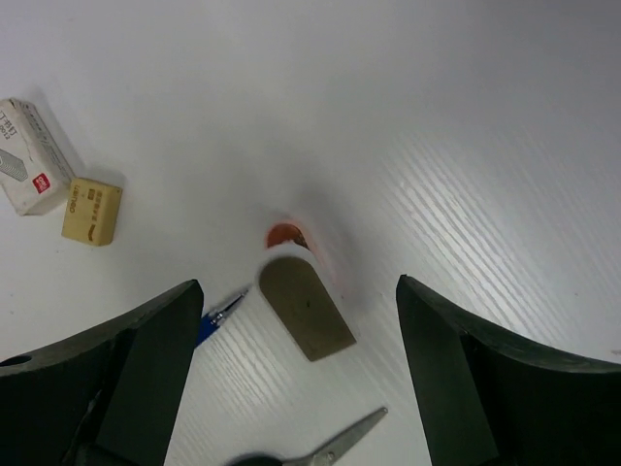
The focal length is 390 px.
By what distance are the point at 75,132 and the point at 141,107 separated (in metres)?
0.041

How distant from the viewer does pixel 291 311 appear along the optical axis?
0.162 m

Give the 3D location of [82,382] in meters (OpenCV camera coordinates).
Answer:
(-0.043, 0.028, 0.072)

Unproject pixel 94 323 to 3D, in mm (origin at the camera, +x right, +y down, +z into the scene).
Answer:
(-124, 50, 216)

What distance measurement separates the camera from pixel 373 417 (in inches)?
8.04

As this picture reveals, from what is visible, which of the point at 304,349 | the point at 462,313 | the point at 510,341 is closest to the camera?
the point at 510,341

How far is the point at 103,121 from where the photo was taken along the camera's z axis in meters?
0.204

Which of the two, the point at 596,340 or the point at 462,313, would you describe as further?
the point at 596,340

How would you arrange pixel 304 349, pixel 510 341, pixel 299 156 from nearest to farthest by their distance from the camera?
pixel 510 341 < pixel 304 349 < pixel 299 156

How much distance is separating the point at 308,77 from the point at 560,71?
0.120 metres

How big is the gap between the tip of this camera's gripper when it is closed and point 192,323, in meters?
0.041

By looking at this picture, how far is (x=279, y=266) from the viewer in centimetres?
15.3

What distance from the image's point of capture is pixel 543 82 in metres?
0.180

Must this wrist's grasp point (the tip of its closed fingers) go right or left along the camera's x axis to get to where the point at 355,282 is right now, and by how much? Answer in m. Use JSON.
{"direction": "right", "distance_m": 0.028}

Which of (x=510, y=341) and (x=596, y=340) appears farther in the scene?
(x=596, y=340)

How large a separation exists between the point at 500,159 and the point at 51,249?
0.802 ft

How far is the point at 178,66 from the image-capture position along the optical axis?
19.7 cm

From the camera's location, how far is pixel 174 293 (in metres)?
0.124

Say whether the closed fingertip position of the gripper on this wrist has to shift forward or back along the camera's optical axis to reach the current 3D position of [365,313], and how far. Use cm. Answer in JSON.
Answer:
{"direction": "forward", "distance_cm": 5.0}

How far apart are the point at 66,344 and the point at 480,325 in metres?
0.096

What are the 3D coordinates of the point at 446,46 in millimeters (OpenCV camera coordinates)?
(65, -91, 183)

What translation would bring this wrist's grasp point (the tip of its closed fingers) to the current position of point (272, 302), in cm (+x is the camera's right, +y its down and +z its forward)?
(-1.1, 0.8, 1.0)

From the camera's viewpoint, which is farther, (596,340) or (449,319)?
(596,340)

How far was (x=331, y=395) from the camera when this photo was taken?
8.10 inches

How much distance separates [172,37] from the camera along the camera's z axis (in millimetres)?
196

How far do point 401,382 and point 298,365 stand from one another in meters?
0.055

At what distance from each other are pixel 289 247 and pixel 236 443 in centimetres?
13.0
